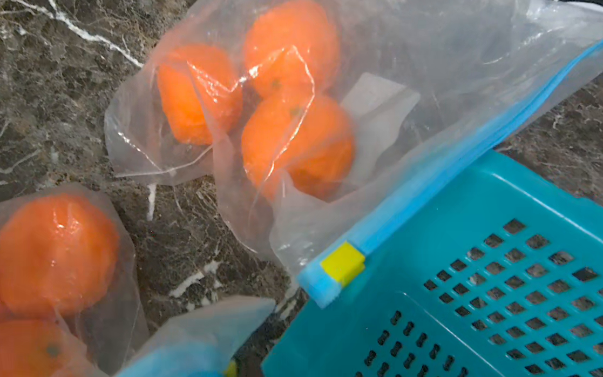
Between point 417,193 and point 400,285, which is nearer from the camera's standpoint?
point 417,193

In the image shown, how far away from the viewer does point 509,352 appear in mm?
252

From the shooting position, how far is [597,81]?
38.1 cm

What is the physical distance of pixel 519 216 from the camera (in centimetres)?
19.6

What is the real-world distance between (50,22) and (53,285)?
0.260 meters

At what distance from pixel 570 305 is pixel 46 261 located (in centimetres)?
28.6

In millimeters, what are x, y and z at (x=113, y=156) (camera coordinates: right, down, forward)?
(-140, -21, 247)

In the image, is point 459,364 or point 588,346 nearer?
point 588,346

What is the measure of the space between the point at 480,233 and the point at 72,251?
0.775 feet

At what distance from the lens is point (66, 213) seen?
21.5 cm

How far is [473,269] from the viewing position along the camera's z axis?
0.227m

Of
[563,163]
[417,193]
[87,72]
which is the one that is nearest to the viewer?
[417,193]

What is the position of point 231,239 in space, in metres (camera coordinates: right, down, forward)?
(-0.052, 0.034, 0.261)

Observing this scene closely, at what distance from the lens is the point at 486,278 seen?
0.228 m

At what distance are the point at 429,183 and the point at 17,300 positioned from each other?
237 millimetres

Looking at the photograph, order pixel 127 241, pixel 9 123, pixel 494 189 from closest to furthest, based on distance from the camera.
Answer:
pixel 494 189 < pixel 127 241 < pixel 9 123

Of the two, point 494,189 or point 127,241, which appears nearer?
point 494,189

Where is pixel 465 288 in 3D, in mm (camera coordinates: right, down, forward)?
(91, 53, 245)

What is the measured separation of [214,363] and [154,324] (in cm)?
16.8

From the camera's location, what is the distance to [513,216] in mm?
198

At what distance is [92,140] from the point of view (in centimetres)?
27.1

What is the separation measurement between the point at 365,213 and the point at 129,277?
167 mm

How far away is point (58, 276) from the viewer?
206 mm
